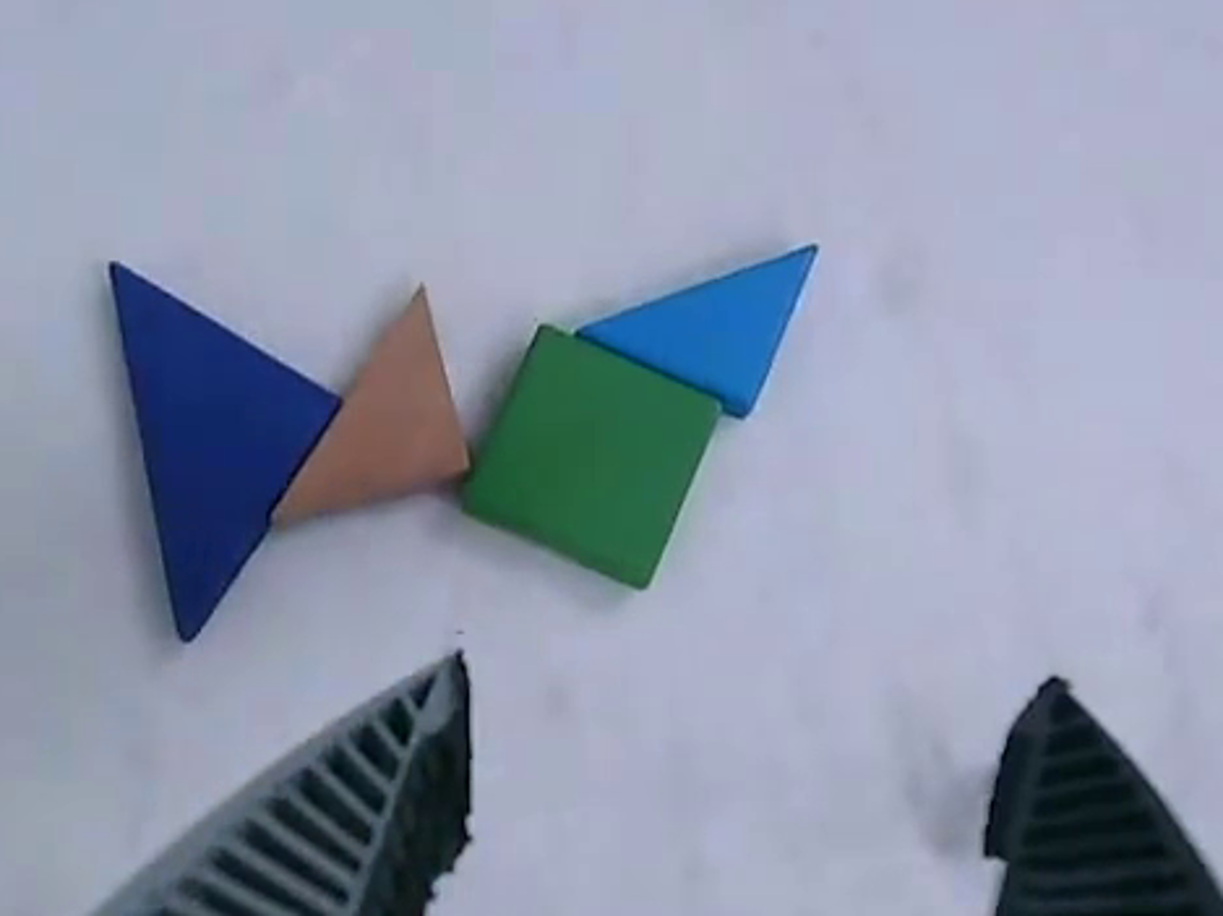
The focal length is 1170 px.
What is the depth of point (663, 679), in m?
0.201
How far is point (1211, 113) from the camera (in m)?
0.228
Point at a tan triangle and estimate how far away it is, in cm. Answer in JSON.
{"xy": [395, 442], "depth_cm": 19.9}
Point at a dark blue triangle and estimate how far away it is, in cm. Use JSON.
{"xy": [233, 421], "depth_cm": 19.9}
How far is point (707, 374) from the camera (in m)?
0.203
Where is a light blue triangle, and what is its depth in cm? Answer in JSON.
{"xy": [713, 332], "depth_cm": 20.5}
